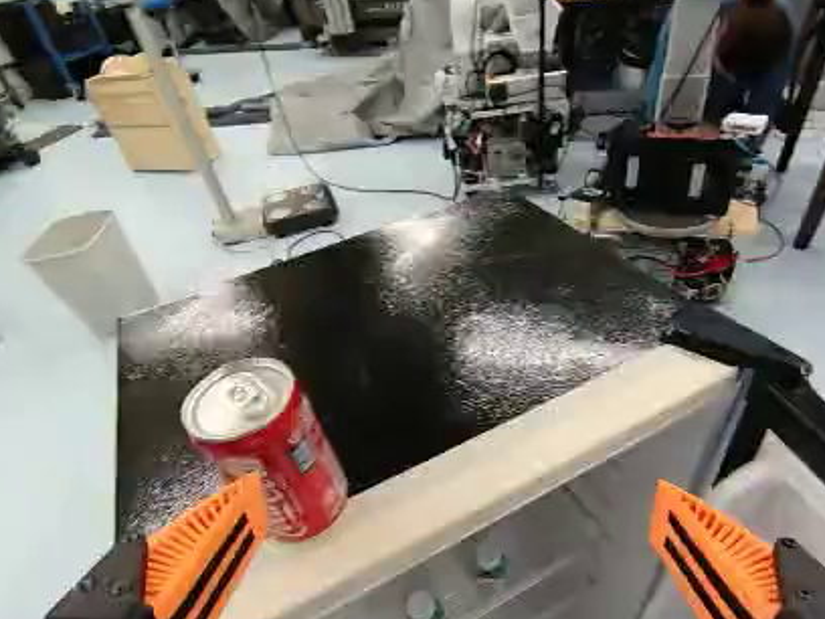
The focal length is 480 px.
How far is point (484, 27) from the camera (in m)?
2.292
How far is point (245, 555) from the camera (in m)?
0.160
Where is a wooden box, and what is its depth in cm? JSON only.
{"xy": [152, 114], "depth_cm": 287.0}
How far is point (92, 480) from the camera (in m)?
1.386
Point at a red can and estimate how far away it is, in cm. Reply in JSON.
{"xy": [280, 444], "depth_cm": 26.1}
